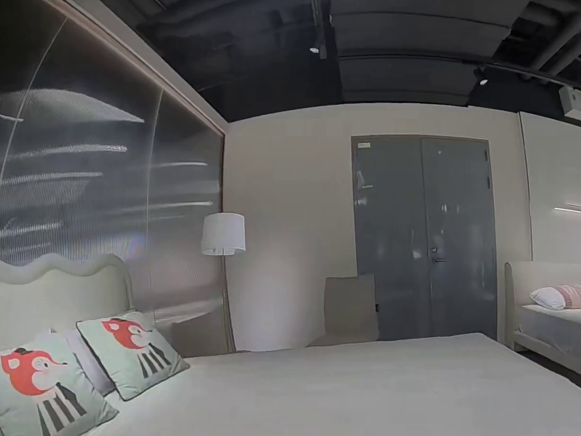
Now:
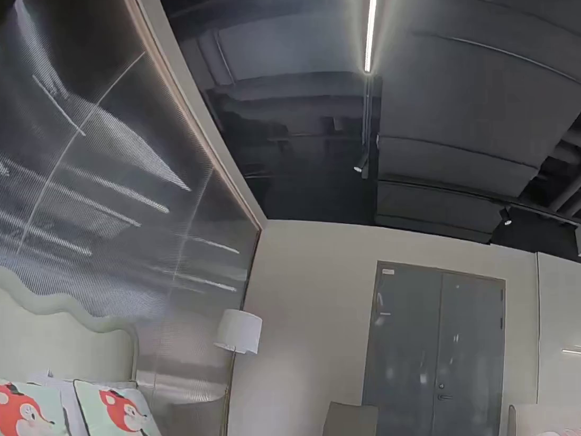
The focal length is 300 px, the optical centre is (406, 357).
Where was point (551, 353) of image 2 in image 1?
[543, 212]
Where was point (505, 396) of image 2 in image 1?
[499, 254]
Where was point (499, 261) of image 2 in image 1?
[480, 122]
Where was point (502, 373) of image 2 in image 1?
[494, 232]
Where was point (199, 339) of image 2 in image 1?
[186, 254]
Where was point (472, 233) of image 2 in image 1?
[447, 96]
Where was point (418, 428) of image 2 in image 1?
[417, 294]
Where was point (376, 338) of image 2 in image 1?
[362, 212]
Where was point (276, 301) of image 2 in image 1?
[255, 198]
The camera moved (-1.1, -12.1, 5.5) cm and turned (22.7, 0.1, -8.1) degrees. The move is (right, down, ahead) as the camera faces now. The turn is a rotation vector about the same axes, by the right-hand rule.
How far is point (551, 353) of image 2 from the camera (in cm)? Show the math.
Same point in image 1: (543, 212)
Lens distortion: too large to triangulate
Estimated depth ~ 317.1 cm
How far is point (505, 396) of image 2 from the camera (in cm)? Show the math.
Same point in image 1: (499, 254)
Lens distortion: too large to triangulate
Estimated depth ~ 307.3 cm
